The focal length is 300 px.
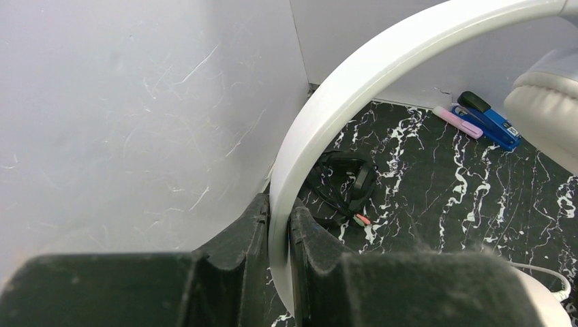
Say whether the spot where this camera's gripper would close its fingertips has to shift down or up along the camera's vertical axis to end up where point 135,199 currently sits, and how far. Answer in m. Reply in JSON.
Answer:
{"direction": "down", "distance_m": 0.030}

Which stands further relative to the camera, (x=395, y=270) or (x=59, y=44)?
(x=59, y=44)

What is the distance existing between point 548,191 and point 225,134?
2.031 ft

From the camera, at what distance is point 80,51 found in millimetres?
310

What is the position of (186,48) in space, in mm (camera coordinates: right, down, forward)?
(-144, -176, 435)

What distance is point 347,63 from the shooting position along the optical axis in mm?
101

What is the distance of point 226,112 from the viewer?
55.6 cm

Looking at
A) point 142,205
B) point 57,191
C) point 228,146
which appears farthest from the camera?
point 228,146

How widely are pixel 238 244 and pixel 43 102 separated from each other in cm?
32.1

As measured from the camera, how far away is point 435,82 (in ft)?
2.23

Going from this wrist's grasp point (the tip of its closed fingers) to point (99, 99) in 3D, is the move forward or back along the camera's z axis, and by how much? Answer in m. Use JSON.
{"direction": "forward", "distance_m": 0.191}

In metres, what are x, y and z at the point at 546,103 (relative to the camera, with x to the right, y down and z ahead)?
(0.099, -0.023, 0.109)

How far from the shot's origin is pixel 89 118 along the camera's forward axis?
1.101ft

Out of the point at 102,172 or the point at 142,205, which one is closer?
the point at 102,172

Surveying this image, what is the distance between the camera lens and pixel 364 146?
2.292 ft

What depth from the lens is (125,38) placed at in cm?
35.0

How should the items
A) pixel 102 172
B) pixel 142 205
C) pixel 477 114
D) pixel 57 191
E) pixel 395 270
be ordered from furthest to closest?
1. pixel 477 114
2. pixel 142 205
3. pixel 102 172
4. pixel 57 191
5. pixel 395 270

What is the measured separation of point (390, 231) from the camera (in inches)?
22.69

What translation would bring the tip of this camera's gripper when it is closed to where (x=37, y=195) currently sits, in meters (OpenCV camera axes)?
(-0.258, 0.013, 0.158)

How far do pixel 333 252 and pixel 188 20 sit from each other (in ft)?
1.46

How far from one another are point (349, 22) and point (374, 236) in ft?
1.53

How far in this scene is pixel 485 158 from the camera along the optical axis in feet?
2.01

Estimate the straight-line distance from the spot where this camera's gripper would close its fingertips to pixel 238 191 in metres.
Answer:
0.52

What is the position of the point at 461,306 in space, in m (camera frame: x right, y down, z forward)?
(0.018, 0.015, 0.030)

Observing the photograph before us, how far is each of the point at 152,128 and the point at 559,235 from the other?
2.272ft

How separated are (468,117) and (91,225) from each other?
747 mm

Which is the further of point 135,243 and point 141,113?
point 135,243
